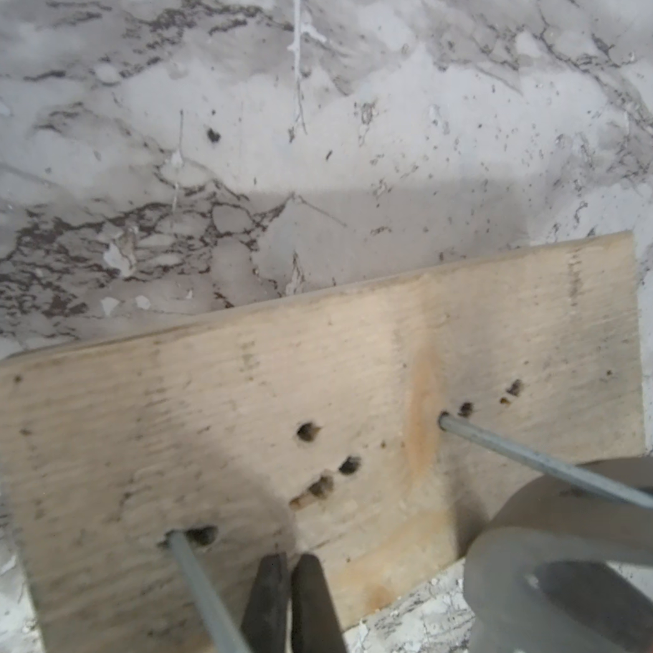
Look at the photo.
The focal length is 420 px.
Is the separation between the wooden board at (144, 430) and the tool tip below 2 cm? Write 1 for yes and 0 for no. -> 0
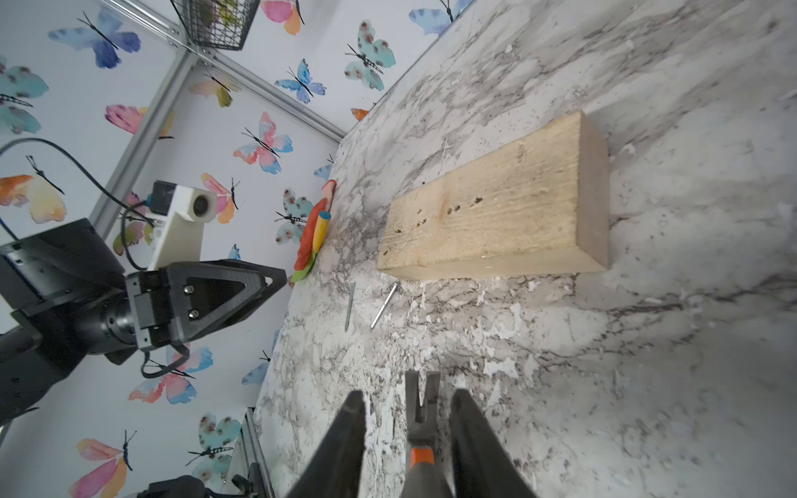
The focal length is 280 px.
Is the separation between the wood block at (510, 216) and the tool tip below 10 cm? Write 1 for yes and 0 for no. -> 0
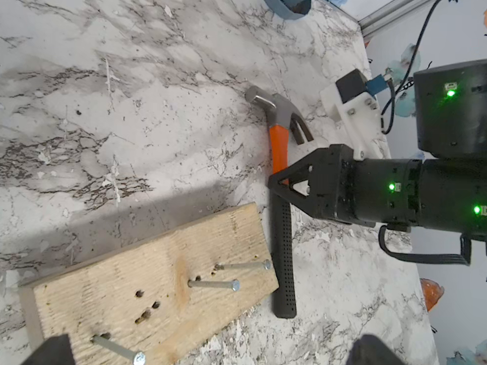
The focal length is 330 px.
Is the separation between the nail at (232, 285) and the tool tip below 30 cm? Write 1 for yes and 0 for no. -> 1
